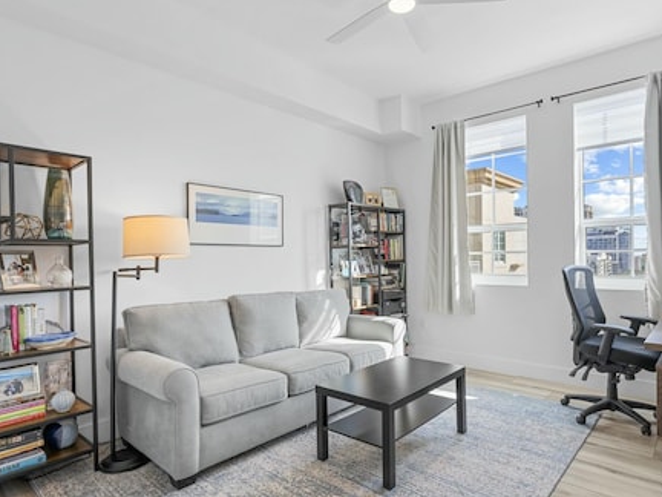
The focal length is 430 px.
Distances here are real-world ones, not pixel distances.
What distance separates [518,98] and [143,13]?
3174mm

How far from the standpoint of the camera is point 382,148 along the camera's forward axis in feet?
16.7

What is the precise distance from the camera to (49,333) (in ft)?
8.04

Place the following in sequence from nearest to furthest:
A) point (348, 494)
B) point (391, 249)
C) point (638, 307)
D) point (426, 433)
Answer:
point (348, 494) < point (426, 433) < point (638, 307) < point (391, 249)

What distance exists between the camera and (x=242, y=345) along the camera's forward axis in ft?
10.5

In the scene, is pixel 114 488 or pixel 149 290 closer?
pixel 114 488

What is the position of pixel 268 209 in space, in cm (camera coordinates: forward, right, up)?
(391, -54, 34)

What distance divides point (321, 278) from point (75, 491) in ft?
8.54

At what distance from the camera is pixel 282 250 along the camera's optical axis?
4.02 meters

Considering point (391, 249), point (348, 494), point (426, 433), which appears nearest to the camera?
point (348, 494)

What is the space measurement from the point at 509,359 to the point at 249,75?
11.3 ft

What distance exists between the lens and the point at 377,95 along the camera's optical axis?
4.53 metres

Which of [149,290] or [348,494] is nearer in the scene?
[348,494]

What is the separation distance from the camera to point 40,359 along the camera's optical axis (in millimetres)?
2663

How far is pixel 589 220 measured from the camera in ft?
12.0

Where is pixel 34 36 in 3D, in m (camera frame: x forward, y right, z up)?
(2.73, -1.73, 1.25)

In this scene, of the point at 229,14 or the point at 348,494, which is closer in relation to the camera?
the point at 348,494

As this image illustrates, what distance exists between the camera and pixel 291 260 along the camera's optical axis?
4.10 meters

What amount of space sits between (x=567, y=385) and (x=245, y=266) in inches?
118

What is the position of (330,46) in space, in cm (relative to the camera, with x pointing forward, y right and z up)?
(354, 1, 163)

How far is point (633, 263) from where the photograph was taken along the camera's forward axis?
344 cm

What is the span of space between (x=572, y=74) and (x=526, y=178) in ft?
3.14

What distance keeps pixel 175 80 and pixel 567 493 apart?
3616 millimetres
